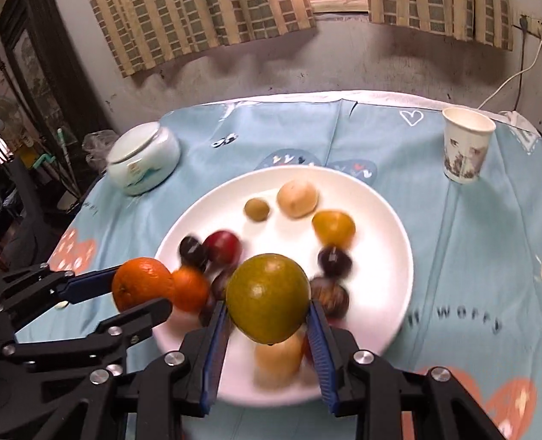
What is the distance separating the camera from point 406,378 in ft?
0.213

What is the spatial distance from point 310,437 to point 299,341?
0.083m

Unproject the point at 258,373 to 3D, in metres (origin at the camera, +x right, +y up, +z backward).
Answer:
(-0.010, -0.124, -0.188)

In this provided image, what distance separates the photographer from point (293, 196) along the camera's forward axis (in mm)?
279

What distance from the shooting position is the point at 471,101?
0.690 m

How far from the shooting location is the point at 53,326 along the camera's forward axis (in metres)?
0.271

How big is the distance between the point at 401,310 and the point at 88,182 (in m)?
1.801

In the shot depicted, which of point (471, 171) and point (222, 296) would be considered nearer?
point (222, 296)

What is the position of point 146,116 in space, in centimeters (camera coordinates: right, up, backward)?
(-67.3, 57.6, -124.4)

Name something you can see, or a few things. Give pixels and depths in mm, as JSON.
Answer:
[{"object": "table", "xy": [488, 262], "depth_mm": 198}, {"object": "green citrus", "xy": [268, 298], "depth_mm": 103}, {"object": "orange", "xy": [141, 283], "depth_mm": 147}, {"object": "paper cup", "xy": [466, 147], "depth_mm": 236}]

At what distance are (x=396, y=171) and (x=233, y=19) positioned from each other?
0.702 metres

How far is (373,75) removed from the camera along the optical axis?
2.617ft

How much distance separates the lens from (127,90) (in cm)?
113.4

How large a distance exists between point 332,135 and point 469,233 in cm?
24.1

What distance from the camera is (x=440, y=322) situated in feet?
0.598

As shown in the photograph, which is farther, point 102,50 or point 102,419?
point 102,50

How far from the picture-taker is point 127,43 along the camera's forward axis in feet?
2.789
